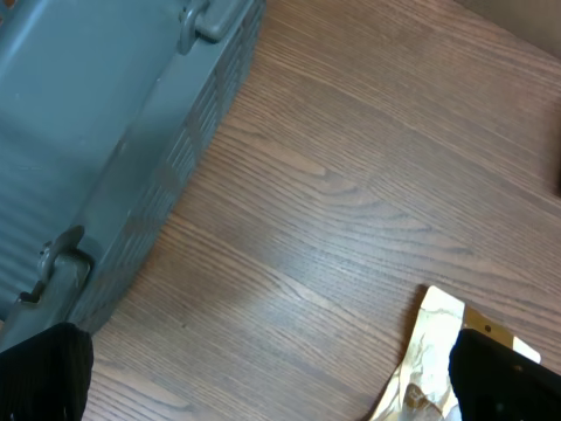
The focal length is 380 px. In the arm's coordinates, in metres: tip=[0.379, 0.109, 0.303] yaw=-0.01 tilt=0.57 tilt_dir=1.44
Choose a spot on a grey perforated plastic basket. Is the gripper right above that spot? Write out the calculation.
Grey perforated plastic basket: pixel (62, 97)
Where the gripper would land: (243, 274)
Offset right in the picture ≈ -0.197 m
Offset up in the picture ≈ 0.184 m
Picture right, in the arm's axes = (cos(yaw), sin(yaw)) = (cos(-0.01), sin(-0.01)) = (1.000, -0.010)
Picture up, in the arm's axes = (-sin(yaw), cos(yaw)) = (0.010, 1.000)
Move = offset right × picture right + offset up × picture up = -0.197 × (1.000, -0.010) + 0.184 × (0.010, 1.000) = (-0.195, 0.186) m
Target = tip + move = (0.379, 0.109) + (-0.195, 0.186) = (0.184, 0.295) m
Distance to move = √((-0.195)² + 0.186²) = 0.269 m
Lined up (within 0.02 m)? 0.269 ≥ 0.02, so no
